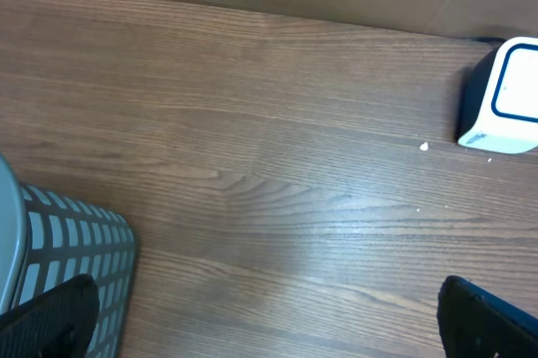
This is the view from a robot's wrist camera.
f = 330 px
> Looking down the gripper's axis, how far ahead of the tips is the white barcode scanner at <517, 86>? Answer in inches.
13 inches.
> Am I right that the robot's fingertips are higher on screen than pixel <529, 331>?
Yes.
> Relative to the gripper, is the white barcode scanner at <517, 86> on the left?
No
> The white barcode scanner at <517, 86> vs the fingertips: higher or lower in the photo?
Higher.
